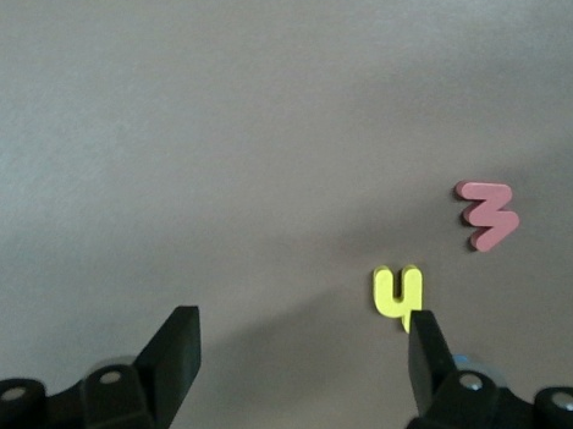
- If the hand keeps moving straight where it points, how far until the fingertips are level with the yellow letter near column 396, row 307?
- 2.7 inches.
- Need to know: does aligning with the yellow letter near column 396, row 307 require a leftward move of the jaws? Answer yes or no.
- No.
